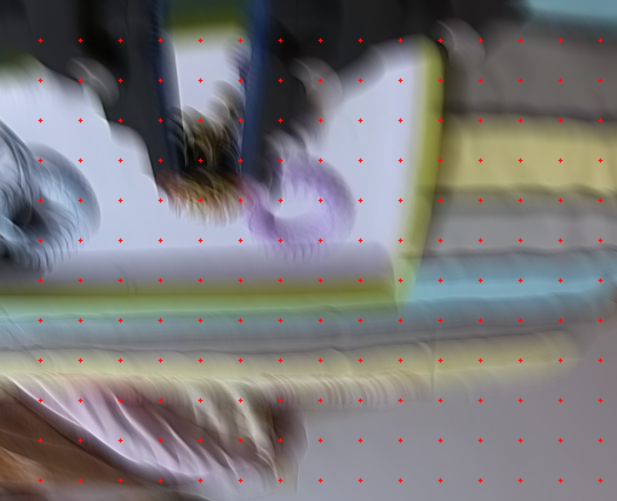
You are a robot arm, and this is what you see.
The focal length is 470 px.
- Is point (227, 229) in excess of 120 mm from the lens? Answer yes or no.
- Yes.
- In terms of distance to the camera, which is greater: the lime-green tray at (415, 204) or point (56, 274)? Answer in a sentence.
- Point (56, 274) is deeper.
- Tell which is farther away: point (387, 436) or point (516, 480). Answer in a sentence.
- Point (387, 436), it's more distant.
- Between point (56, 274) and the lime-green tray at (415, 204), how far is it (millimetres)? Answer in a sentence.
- It's about 221 mm.
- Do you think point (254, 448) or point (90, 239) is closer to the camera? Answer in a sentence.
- It's point (90, 239).
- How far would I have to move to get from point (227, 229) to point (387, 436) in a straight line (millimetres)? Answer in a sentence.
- My estimate is 1175 mm.
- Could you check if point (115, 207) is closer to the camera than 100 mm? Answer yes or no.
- No.
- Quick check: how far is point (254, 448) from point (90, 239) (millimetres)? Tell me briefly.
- approx 512 mm
